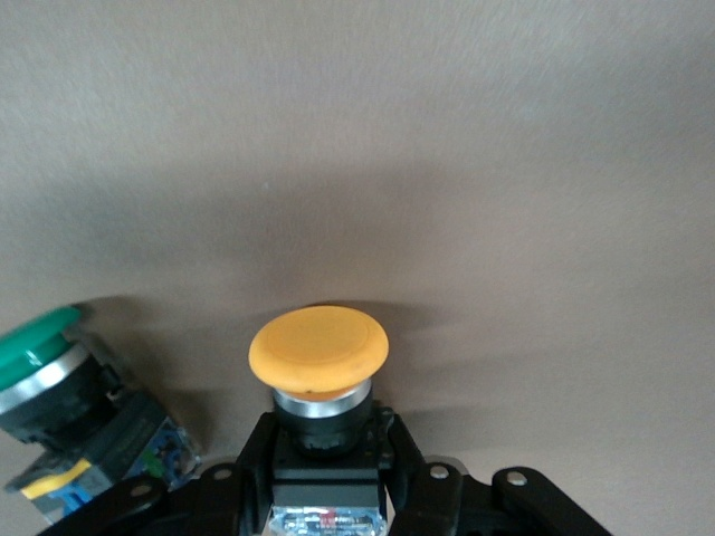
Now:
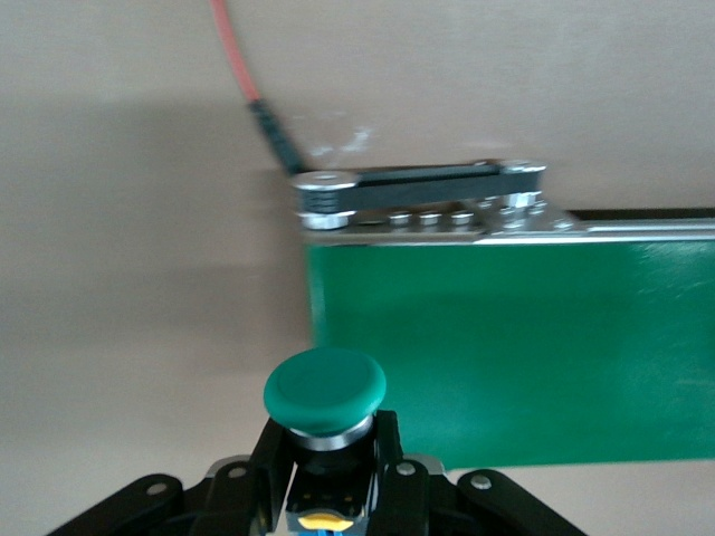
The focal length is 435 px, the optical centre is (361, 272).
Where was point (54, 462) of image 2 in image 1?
out of view
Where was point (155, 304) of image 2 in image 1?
[584, 252]
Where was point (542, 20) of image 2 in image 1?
out of view
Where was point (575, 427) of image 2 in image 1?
out of view
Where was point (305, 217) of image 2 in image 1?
out of view
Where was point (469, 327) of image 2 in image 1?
out of view
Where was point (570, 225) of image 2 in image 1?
out of view
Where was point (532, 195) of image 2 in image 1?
out of view
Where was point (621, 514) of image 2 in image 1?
out of view
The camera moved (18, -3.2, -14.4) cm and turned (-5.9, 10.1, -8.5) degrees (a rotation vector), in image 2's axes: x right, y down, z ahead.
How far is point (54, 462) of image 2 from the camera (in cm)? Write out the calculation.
Match in image 1: out of view, so can't triangulate
Depth ≈ 34.0 cm
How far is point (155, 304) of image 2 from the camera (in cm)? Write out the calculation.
Match in image 1: (584, 252)
Lens distortion: small
Corrected for the turn = (584, 252) rotated by (5.9, -10.1, 8.5) degrees = (499, 236)
Shift in x = 499 - 155 = 344 px
Pixels from centre = 499 - 361 = 138 px
Depth = (focal length * move right - pixels from centre * move ahead) / shift = (435 * 18 - 138 * (-14.4)) / 344 = (7830 - (-1987.2)) / 344 = 9817.2 / 344 = 28.5 cm
